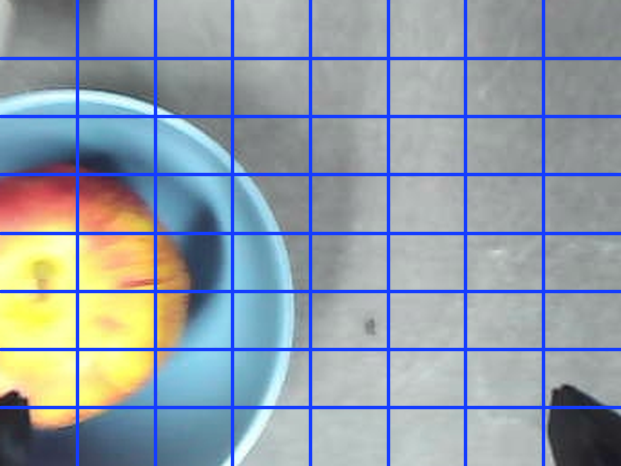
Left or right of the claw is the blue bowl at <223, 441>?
left

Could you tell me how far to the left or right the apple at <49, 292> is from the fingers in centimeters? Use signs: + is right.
-6.2

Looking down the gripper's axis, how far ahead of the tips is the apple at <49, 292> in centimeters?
8.4

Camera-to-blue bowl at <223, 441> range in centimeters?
21.3

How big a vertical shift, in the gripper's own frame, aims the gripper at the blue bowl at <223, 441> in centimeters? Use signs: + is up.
-5.9

